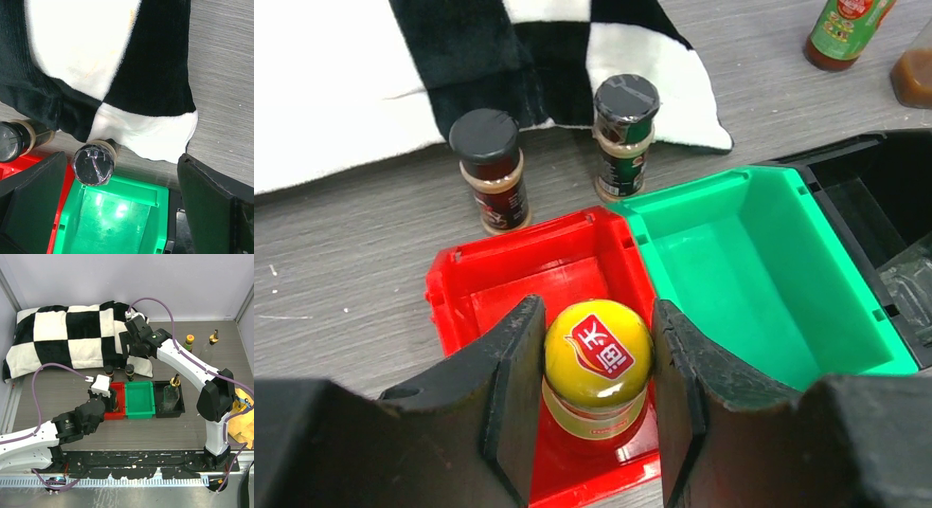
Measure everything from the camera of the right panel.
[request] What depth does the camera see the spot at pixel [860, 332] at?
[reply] 26.8 cm
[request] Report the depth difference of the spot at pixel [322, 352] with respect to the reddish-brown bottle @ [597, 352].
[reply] 19.7 cm
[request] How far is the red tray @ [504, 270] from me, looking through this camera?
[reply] 32.6 cm
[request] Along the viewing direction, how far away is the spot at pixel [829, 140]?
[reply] 41.2 cm
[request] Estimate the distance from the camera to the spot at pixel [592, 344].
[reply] 12.2 cm
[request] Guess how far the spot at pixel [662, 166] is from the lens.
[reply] 39.2 cm
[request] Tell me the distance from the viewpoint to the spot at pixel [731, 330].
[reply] 32.9 cm
